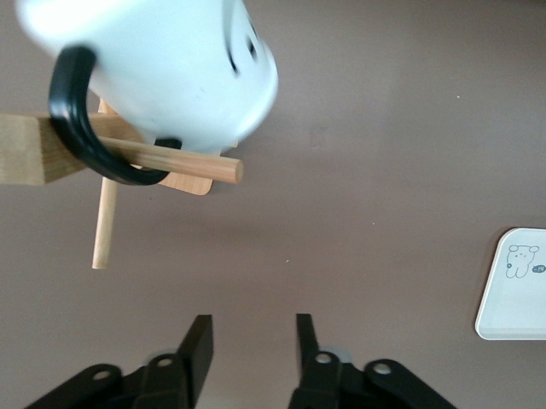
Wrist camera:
Query: Depth check: which is nearer the camera, the cup @ (183, 72) or pixel (432, 192)?
Result: the cup @ (183, 72)
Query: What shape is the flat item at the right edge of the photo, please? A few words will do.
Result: Rectangular with rounded corners
Query: From where this photo was taken, how far away is pixel (398, 65)? Give it in mm.
Result: about 456 mm
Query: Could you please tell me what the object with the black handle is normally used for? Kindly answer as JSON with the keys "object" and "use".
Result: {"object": "mug", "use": "holding drinks"}
Query: Estimate the distance between the camera and the peg @ (193, 164). Give it in mm.
Result: about 138 mm
Query: Tell me the distance between the cup @ (183, 72) and the peg @ (193, 164). Give it in mm.
Result: about 37 mm
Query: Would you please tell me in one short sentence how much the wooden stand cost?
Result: I'm sorry, but the photo can't show what the wooden stand cost.
